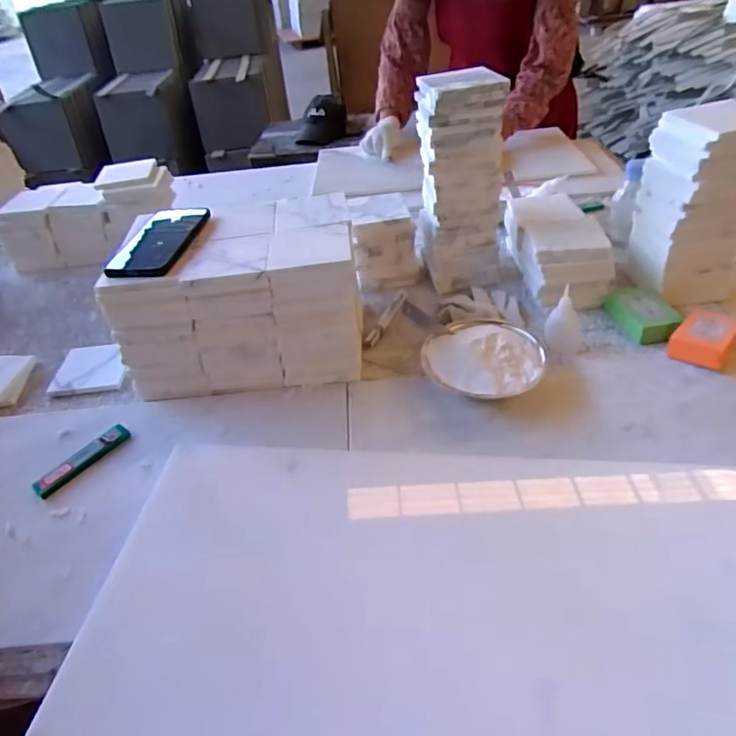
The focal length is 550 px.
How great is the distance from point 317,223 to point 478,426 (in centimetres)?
33.1

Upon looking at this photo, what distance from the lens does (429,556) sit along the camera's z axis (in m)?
0.510

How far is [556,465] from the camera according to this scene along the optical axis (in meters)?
0.602

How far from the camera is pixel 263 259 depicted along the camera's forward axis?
66.1 cm

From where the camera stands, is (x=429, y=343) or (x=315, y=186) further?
(x=315, y=186)

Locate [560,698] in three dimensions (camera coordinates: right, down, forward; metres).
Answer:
(0.144, 0.247, 0.432)

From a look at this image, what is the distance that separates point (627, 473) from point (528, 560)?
0.187 meters

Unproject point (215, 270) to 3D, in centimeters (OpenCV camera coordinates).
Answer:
(-18.2, -11.7, 64.9)

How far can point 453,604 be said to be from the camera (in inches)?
19.17

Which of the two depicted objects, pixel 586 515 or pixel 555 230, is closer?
pixel 586 515

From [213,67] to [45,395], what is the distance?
2.272 metres

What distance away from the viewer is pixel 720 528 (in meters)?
0.501

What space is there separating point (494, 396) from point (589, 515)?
171mm

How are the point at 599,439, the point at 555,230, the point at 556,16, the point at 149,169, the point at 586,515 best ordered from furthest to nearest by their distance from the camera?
the point at 556,16 > the point at 149,169 > the point at 555,230 > the point at 599,439 > the point at 586,515

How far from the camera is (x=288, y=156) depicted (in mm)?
1607

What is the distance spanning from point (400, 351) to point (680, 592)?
17.06 inches

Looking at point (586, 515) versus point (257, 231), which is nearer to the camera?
point (586, 515)

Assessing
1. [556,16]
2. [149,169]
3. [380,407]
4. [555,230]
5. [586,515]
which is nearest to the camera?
[586,515]

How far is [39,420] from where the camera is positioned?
0.726 meters

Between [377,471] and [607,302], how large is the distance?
1.428 ft

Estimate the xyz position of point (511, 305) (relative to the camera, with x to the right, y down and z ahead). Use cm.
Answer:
(21.4, -9.5, 82.5)

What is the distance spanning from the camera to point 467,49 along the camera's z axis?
136.6 centimetres

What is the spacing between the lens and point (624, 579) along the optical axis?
1.545 feet
